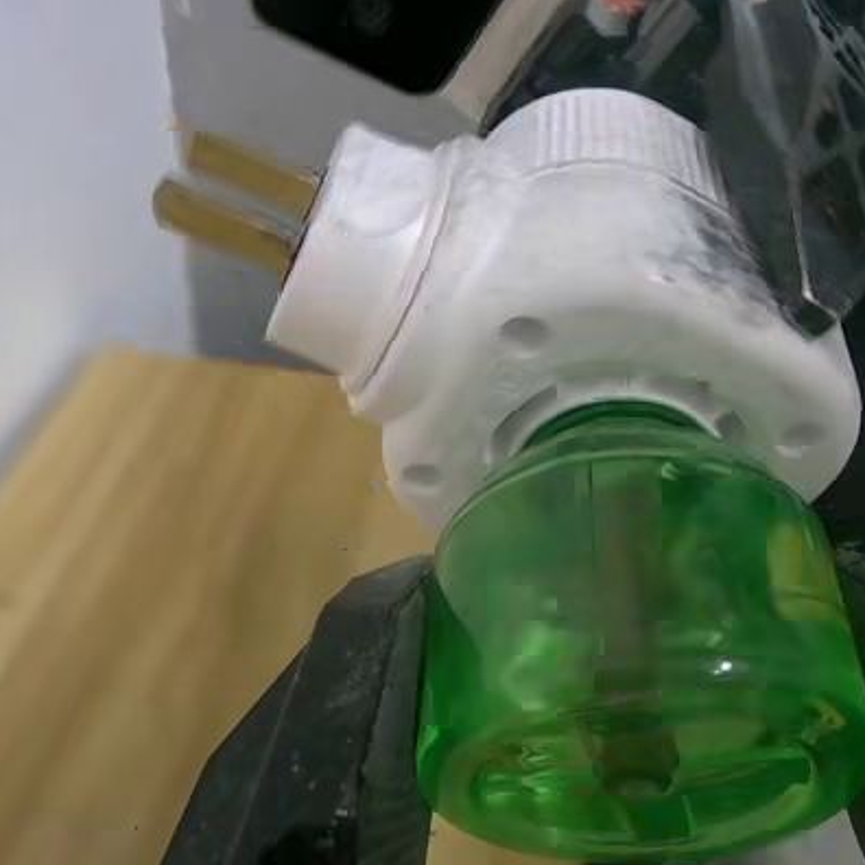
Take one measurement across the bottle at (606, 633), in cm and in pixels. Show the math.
Physical size ~ 3.9 cm
Edges: (427, 633), (850, 633)
Size in pixels = 850 - 427 = 423 px
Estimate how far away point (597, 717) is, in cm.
6.9
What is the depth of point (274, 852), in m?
0.058
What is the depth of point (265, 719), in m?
0.068
